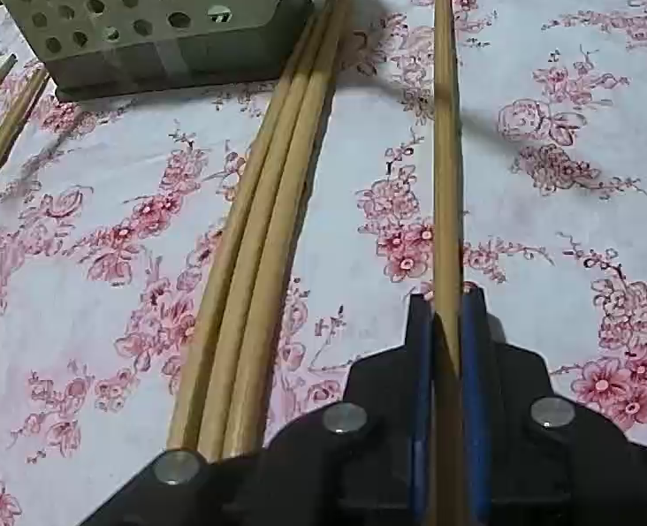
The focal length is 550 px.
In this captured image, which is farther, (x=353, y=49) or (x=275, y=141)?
(x=353, y=49)

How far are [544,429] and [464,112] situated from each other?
124mm

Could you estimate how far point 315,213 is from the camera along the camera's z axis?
16.3 centimetres

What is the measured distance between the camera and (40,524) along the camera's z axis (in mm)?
130

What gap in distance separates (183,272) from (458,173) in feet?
0.292

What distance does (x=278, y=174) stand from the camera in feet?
0.562

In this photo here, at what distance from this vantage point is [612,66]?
16.7 cm

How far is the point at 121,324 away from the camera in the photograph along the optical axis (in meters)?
0.159

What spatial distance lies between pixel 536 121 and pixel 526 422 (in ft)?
0.384

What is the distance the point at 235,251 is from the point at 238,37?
88 mm

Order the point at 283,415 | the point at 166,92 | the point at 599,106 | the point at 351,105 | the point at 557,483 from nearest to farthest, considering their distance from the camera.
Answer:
the point at 557,483 < the point at 283,415 < the point at 599,106 < the point at 351,105 < the point at 166,92

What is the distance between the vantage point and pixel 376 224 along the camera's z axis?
0.156 meters

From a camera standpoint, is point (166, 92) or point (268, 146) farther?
point (166, 92)

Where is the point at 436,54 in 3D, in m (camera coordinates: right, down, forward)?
(0.040, -0.077, 0.188)

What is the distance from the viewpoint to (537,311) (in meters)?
0.128

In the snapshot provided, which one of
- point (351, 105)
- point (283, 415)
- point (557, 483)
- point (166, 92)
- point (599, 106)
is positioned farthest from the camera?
point (166, 92)

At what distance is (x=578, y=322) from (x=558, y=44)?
0.117 m

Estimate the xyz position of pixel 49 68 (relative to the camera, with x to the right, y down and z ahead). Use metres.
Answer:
(-0.137, -0.085, 0.227)

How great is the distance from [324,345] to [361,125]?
0.079 m

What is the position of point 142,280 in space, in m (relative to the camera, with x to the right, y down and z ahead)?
(-0.058, 0.007, 0.166)

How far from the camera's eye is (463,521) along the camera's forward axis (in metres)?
0.106

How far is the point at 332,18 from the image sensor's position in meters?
0.212
